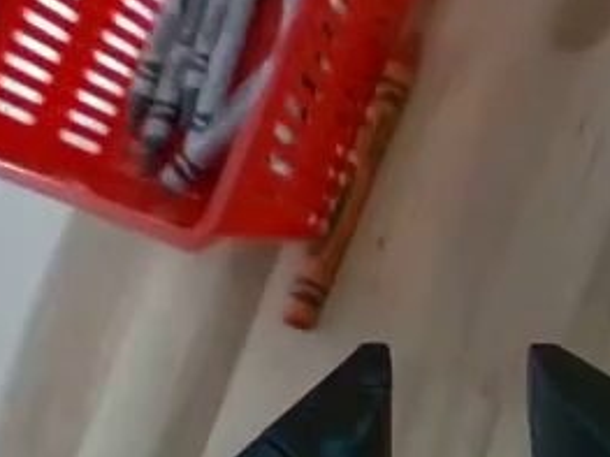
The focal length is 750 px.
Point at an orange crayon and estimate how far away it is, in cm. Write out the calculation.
Location: (397, 80)
Edge pixels: (296, 325), (415, 38)
Size in pixels = √((415 − 296)² + (325 − 38)²) = 311 px
Actual size ≈ 9.0 cm
Depth = focal length × actual size / size in pixels = 750 × 9.0 / 311 = 21.7 cm
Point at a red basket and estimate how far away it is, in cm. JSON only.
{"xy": [31, 110], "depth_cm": 23.0}
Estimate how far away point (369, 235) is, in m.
0.21
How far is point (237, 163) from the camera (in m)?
0.17
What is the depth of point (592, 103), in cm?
19.5
